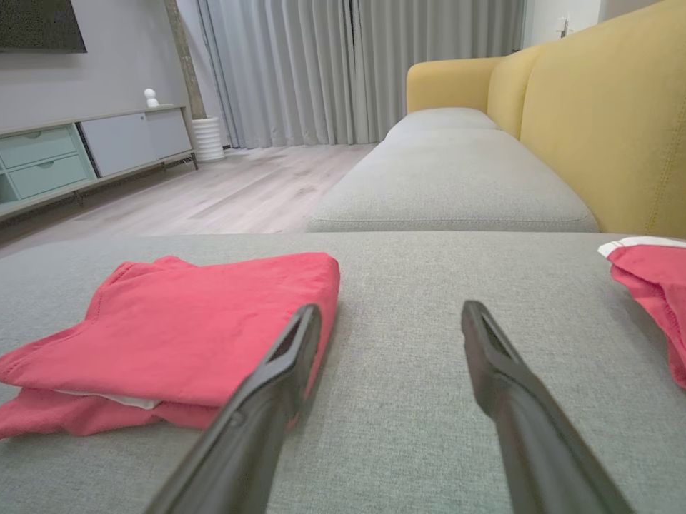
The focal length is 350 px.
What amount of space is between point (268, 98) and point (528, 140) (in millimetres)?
3155

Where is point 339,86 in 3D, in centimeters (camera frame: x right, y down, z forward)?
(-2.0, -164.9, 356.5)

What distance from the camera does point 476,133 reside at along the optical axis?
49.71 inches

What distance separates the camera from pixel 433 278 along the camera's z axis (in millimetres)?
323

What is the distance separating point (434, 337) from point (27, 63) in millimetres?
2925

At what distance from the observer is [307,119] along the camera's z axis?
12.419ft

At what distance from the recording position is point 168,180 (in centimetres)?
283.4

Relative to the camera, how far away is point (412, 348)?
24.1 centimetres

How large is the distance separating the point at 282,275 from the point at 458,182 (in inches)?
20.63

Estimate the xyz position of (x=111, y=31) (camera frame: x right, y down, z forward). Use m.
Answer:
(-1.618, -1.588, 2.720)

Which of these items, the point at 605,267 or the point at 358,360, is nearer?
the point at 358,360

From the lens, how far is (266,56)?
364.1 centimetres

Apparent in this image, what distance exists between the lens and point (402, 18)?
3.19 metres

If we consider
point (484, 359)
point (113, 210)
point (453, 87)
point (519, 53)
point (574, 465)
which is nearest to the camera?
point (574, 465)

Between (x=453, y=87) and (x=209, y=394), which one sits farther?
(x=453, y=87)

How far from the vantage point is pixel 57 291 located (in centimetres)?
39.8

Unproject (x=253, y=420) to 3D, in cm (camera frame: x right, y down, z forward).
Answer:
(-1.8, 3.2, 6.9)

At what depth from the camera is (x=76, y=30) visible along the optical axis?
7.863 ft

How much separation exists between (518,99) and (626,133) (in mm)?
1059

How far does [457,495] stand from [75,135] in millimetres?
2621

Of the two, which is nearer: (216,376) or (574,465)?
(574,465)

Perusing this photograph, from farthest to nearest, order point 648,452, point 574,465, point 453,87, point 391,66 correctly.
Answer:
point 391,66
point 453,87
point 648,452
point 574,465

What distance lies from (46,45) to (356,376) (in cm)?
293.3
